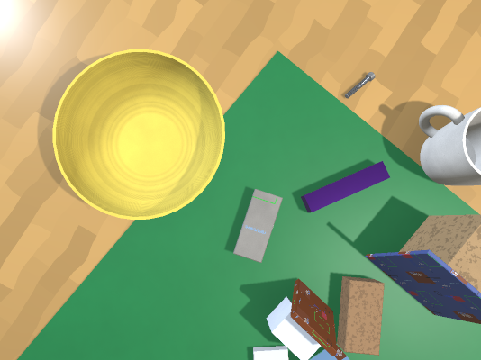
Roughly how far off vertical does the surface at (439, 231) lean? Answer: 0 degrees
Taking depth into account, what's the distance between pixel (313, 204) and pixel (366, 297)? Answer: 0.113 meters
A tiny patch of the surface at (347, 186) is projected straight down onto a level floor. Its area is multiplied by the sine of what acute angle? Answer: 90 degrees
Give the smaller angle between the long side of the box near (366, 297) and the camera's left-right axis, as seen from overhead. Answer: 85 degrees
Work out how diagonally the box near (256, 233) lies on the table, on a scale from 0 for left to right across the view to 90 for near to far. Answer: 72 degrees
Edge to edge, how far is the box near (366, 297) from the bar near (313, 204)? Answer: 0.082 meters
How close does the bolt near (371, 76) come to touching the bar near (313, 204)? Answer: 0.082 meters
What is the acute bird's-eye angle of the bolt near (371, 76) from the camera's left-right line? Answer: 40 degrees
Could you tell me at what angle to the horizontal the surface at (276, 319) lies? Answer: 89 degrees
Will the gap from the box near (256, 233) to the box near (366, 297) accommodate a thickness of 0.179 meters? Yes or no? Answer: no
